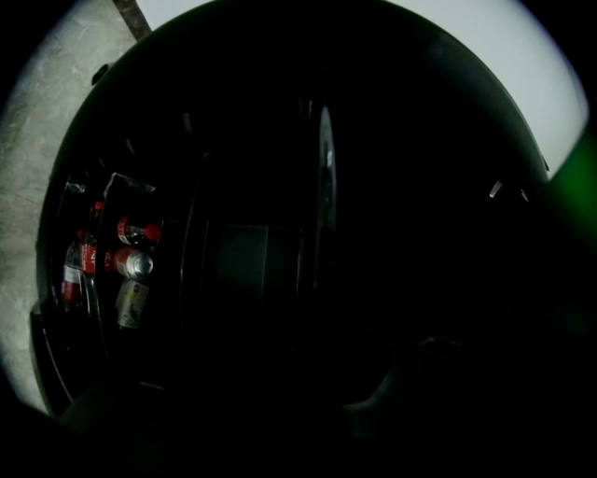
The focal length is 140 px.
Guess how far pixel [275, 250] is from the lens. Roughly is fine.
Answer: 29 centimetres
I'd like to know which is nearer the camera: pixel [256, 288] or pixel [260, 245].
Answer: pixel [256, 288]
From the camera, how far is pixel [272, 268]? Roughly is fine.
Answer: 28 centimetres
How much more depth does pixel [204, 241] have than pixel [223, 271]? Roughly is fine.
Answer: 4 centimetres
Compute the depth of pixel [247, 279] in camera coordinates. Roughly is fine.
Answer: 23 centimetres
